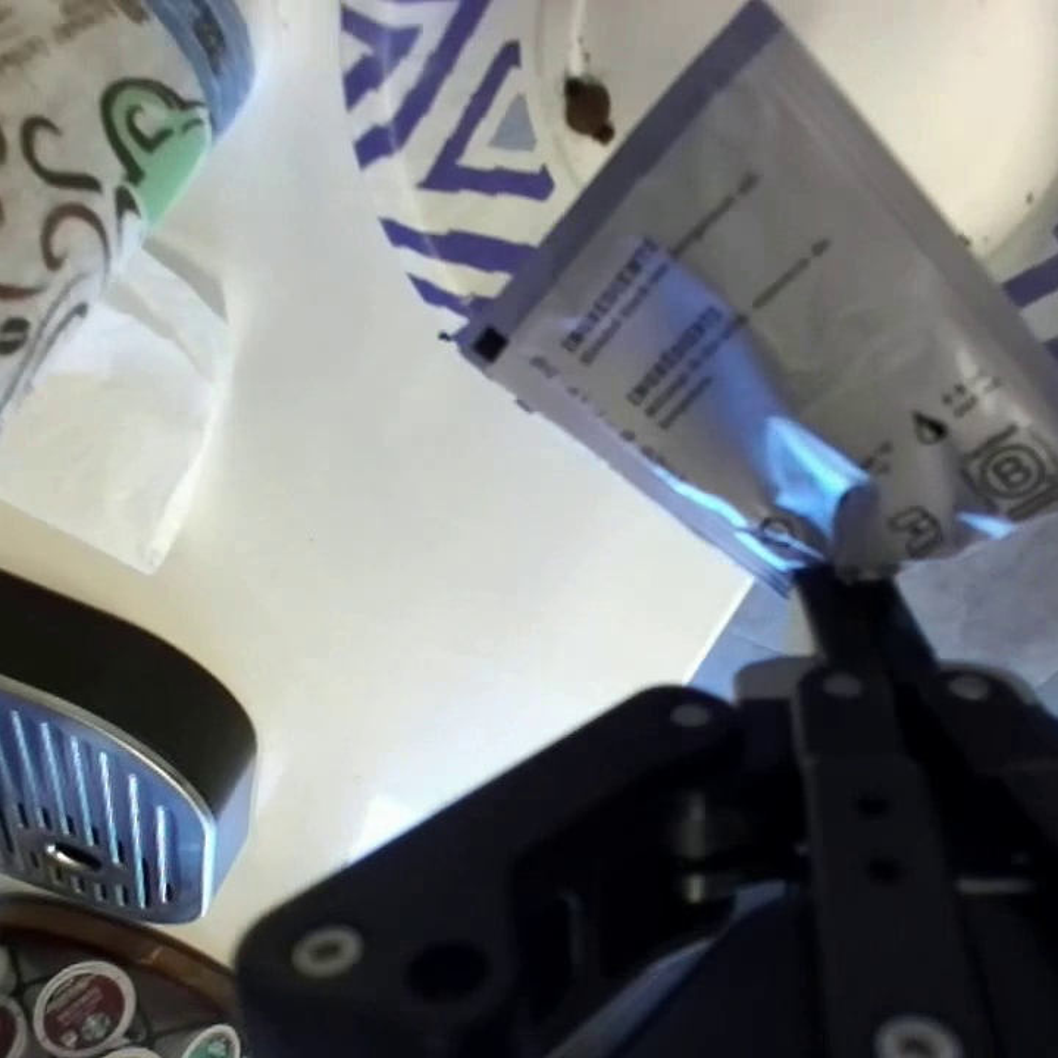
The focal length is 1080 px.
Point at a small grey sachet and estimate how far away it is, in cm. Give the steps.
Position in the image: (782, 322)
Edges: (603, 171), (1003, 532)
Size in the image = √((1003 - 603)² + (532 - 171)²) = 539 px
Real size ≈ 7.5 cm
Distance from the camera = focal length × real size / size in the image = 1080 × 7.5 / 539 = 15.0 cm
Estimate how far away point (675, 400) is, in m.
0.151
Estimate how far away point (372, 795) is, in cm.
42.8
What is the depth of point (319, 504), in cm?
31.0
